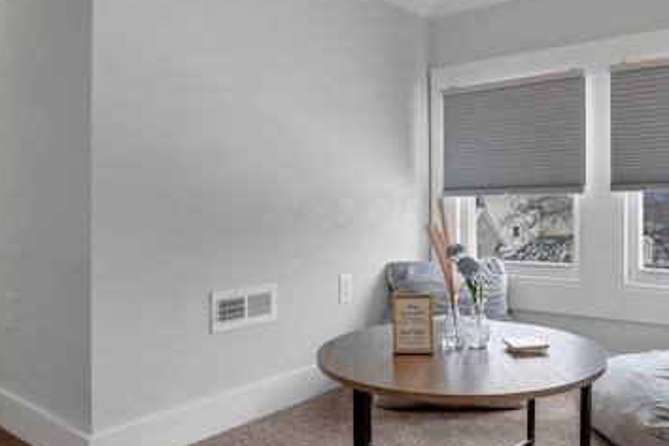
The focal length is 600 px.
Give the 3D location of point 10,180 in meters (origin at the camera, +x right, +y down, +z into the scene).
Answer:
(-1.40, -0.19, 2.84)

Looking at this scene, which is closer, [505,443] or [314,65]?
[505,443]

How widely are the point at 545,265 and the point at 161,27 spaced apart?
2.29 meters

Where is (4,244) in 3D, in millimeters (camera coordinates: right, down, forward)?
(-1450, 93, 2902)

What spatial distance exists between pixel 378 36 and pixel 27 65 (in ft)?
5.69

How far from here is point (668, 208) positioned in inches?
112

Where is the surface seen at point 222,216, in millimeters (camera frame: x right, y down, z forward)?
(-473, -31, 2691)

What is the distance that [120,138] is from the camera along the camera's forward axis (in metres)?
2.38

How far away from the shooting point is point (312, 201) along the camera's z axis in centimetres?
307

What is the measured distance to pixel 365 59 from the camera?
332 cm

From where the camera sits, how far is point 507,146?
11.0ft

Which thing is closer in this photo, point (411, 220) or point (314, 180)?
point (314, 180)

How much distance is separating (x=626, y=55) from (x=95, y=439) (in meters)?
2.91

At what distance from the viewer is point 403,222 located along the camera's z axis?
3579 mm

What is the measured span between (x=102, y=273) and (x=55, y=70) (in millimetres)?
835

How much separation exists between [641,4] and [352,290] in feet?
6.94

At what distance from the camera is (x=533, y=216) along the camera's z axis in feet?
11.0

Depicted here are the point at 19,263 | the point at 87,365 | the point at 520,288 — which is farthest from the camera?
the point at 520,288

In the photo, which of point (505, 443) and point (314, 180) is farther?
point (314, 180)

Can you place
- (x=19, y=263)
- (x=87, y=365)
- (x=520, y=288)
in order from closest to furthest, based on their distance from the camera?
(x=87, y=365) < (x=19, y=263) < (x=520, y=288)

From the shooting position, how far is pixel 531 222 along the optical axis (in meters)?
3.38

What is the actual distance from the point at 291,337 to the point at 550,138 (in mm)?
1743

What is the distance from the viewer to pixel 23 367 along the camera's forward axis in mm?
2766
